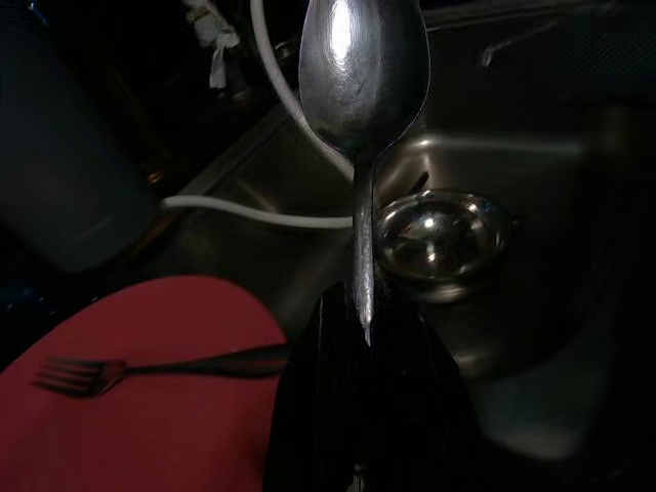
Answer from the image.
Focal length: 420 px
Operator: Of point x=43, y=394 and point x=109, y=174, which has the smaller depth? Use a full sentence.
Robot: Between point x=43, y=394 and point x=109, y=174, the lens is nearest to point x=43, y=394.
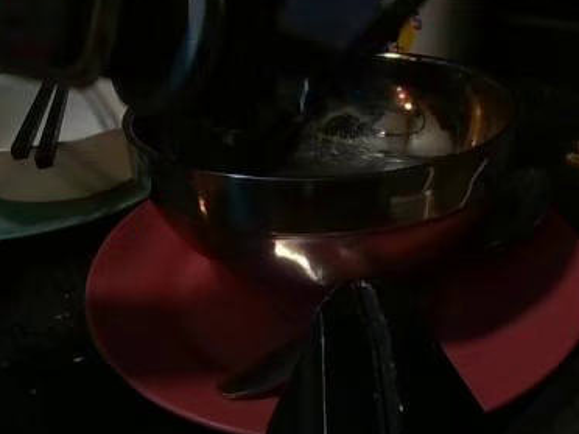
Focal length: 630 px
Operator: Of point x=207, y=389 and point x=86, y=41, which has the smaller depth? Use a full sentence.
Robot: Between point x=207, y=389 and point x=86, y=41, the lens is nearest to point x=86, y=41.
